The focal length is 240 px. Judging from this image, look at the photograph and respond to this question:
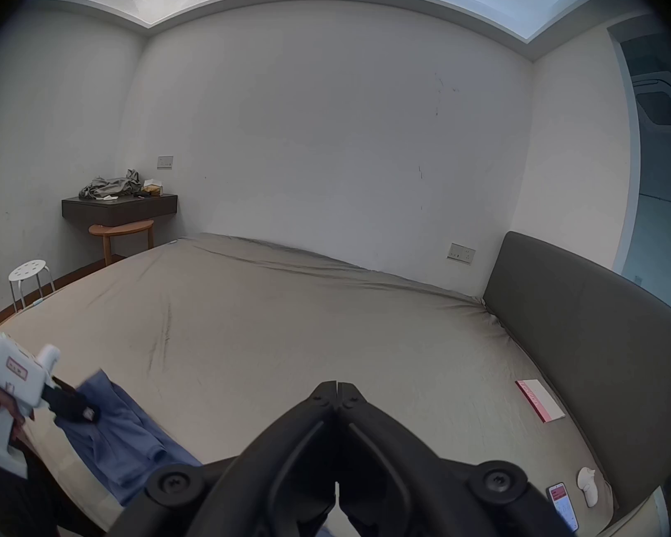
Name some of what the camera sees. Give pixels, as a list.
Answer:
- dark headboard (609, 354)
- white stool (28, 270)
- pink card (540, 400)

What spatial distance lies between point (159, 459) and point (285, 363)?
1.256 feet

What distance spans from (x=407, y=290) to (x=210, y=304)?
982 mm

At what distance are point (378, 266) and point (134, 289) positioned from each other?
4.223 feet

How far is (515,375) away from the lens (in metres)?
0.665

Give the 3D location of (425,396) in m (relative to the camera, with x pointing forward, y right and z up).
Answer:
(0.535, 0.240, -0.336)

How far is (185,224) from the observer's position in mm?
1532

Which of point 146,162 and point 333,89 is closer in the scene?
point 333,89

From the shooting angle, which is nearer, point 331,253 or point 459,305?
point 459,305

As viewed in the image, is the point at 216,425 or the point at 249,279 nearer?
the point at 216,425

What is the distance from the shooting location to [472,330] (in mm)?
957

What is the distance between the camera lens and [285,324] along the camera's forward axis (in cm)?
72.9

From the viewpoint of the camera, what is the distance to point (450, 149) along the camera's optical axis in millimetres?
1192

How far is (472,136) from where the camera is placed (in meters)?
1.143

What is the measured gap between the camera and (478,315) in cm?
114.9

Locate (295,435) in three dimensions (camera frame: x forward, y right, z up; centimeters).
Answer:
(6.5, -1.4, -5.6)

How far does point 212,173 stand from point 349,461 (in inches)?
68.09

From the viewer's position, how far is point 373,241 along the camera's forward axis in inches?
55.67
